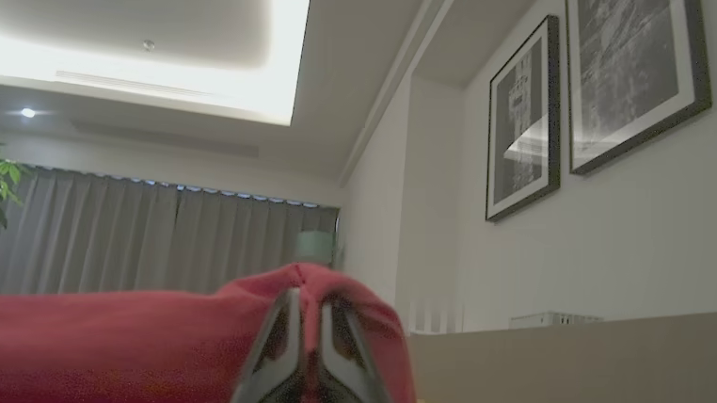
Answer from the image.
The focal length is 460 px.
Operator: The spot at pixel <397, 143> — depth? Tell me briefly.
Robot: About 2.52m from the camera.
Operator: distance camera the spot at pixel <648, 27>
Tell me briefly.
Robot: Estimated at 1.25m.
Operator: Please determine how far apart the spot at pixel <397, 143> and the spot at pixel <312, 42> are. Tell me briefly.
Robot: Just about 0.73m.
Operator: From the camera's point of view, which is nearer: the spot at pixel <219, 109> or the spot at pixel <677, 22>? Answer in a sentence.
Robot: The nearer one is the spot at pixel <677, 22>.
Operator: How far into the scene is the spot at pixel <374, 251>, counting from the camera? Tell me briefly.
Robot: 2.64m or so.
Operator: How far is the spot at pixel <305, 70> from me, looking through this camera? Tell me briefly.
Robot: About 2.86m from the camera.
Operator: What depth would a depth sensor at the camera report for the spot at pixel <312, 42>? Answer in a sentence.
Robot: It's 2.63m away.
